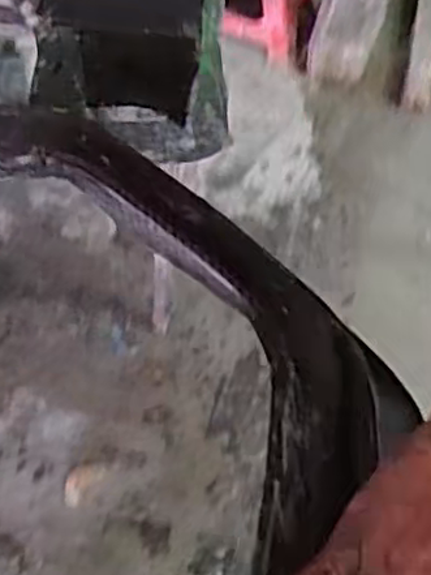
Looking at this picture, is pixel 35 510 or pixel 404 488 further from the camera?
pixel 35 510

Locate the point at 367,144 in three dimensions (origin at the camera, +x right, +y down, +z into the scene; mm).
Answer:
(278, -263, 1539)

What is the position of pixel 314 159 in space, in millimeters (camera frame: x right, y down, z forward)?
(176, -228, 1501)

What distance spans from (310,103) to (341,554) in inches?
50.10

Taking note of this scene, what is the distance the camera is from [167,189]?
484mm

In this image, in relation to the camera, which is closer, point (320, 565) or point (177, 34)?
point (320, 565)

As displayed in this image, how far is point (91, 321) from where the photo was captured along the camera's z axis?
1.359 metres

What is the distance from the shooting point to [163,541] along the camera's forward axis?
1177mm

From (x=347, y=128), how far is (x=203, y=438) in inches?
25.04

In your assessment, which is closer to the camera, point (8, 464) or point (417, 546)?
point (417, 546)

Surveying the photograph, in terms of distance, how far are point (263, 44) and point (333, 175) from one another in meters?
0.383

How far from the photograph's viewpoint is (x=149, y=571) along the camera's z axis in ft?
3.795

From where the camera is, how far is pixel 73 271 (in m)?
1.404

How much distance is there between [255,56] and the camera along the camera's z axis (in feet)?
5.543

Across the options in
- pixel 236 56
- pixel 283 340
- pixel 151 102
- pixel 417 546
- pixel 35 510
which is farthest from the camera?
pixel 236 56

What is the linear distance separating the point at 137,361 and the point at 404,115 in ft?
2.339

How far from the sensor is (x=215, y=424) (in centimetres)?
127.6

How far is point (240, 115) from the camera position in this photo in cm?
164.6

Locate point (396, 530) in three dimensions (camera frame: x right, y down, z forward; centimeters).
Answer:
(7.4, 9.8, 35.7)

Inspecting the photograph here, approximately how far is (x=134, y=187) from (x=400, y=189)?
3.615 feet

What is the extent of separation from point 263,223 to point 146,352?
0.305 metres

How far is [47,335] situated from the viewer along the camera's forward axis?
4.361 feet

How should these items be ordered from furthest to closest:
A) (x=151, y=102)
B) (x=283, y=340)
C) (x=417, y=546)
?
1. (x=151, y=102)
2. (x=283, y=340)
3. (x=417, y=546)
